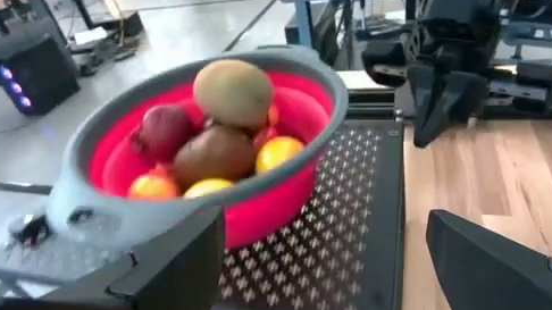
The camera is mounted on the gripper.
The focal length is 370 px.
**Please tell me the depth of the bowl at (273, 189) as seen from the camera. Use a full sentence.**
Looking through the camera, the bowl at (273, 189) is about 0.201 m away.

**Tell me the distance between the camera and pixel (257, 107). Use a full sentence.**
Pixel (257, 107) is at a depth of 0.283 m.

**Which is nearest the camera out of pixel (185, 41) and pixel (334, 211)? Use a full sentence.**
Of pixel (185, 41) and pixel (334, 211), the one in front from the camera's view is pixel (334, 211).

**What is the direct line distance between the bowl at (273, 189) and pixel (334, 211)? Use a full sentence.**
The direct distance between the bowl at (273, 189) and pixel (334, 211) works out to 0.092 m.

**I'd like the distance from the camera to pixel (206, 277). Use a full sentence.**
Seen from the camera, pixel (206, 277) lies at a depth of 0.088 m.

**What's the camera depth reading for pixel (360, 299)? Use a full sentence.**
From where the picture was taken, pixel (360, 299) is about 0.214 m away.

**How far away from the viewer does pixel (469, 5) sit? Use a full sentence.**
From the lens, pixel (469, 5) is about 0.319 m away.

**Depth reading at pixel (56, 33)? Use a full sentence.**
In camera coordinates, pixel (56, 33) has a depth of 3.348 m.

